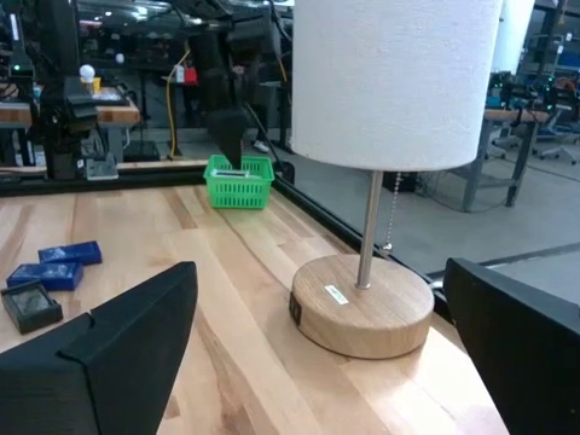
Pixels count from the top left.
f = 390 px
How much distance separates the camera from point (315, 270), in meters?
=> 0.417m from the camera.
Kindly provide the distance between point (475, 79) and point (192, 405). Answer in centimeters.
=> Somewhere around 30.7cm.
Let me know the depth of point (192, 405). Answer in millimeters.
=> 286mm.
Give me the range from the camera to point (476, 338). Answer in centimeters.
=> Point (476, 338) sits about 9.2cm away.
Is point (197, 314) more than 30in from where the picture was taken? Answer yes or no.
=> No.
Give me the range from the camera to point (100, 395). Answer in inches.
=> Somewhere near 2.5in.
